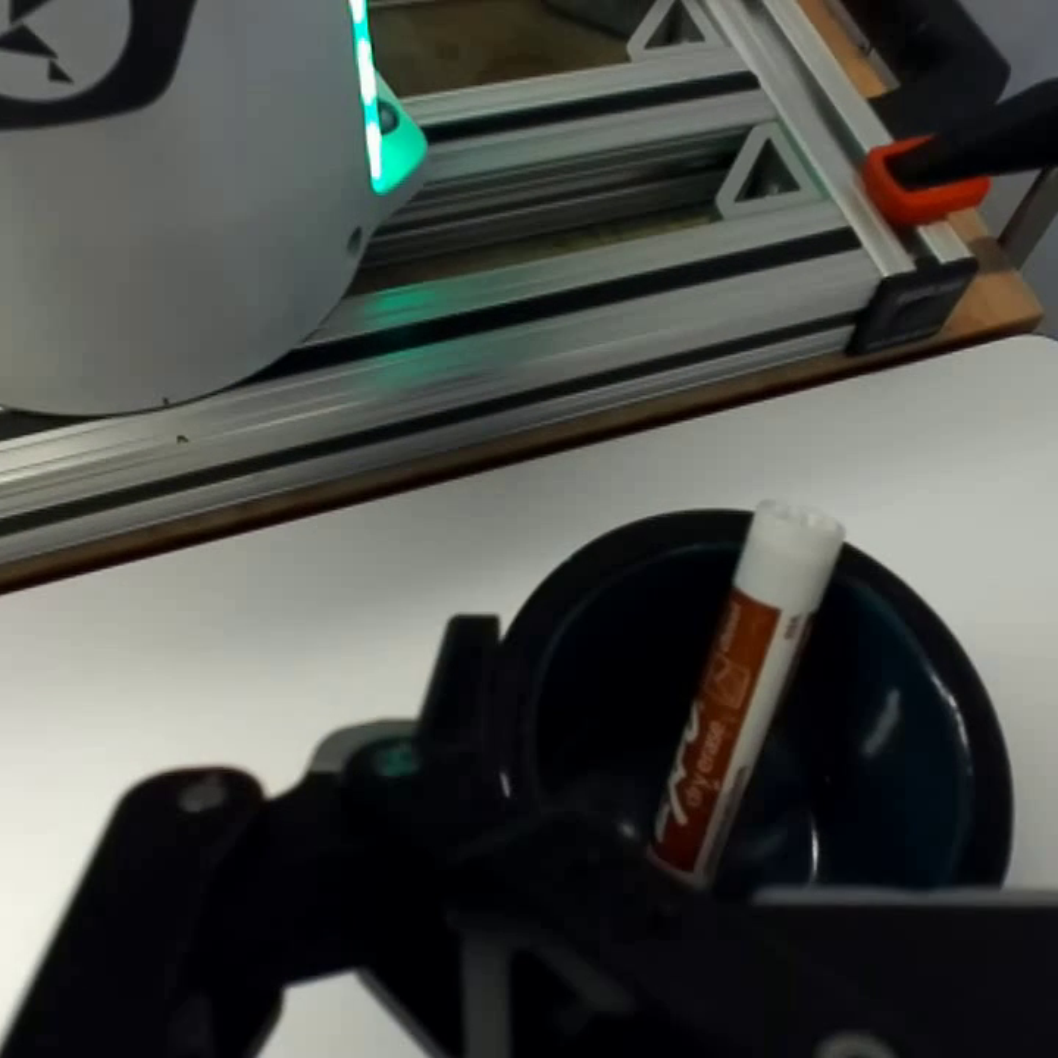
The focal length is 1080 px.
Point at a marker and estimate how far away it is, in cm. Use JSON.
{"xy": [742, 691], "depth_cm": 22.0}
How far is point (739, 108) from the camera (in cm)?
37.6
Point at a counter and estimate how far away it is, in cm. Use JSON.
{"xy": [5, 706], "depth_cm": 28.5}
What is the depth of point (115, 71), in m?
0.214
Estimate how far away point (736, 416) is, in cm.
36.0
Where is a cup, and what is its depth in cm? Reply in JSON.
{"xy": [900, 706], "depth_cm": 22.7}
